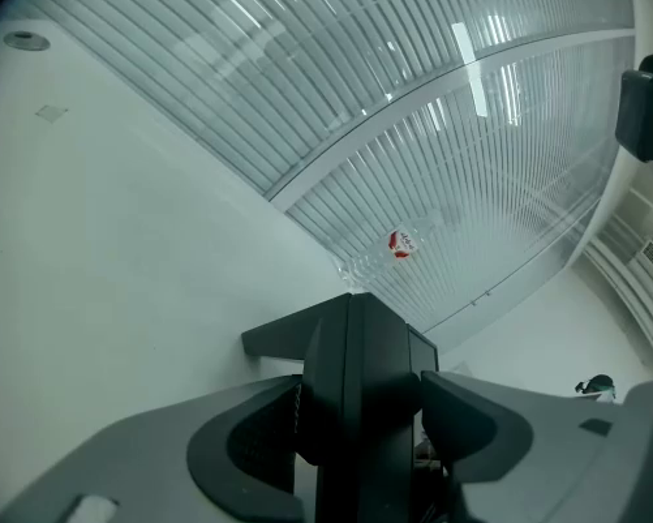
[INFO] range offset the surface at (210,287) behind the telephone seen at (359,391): 7.1 centimeters.
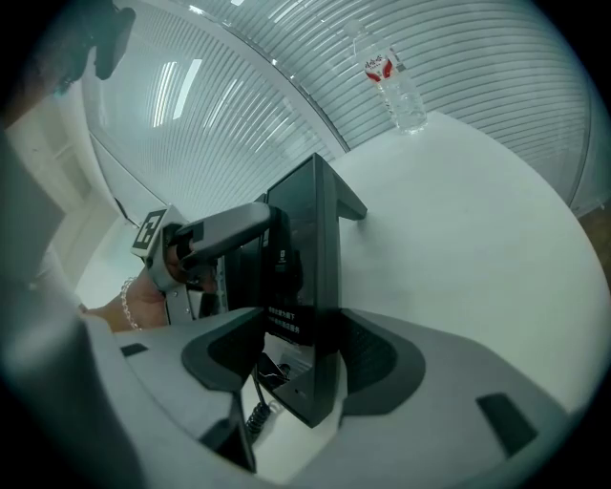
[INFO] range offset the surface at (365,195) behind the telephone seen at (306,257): 11.6 centimeters.
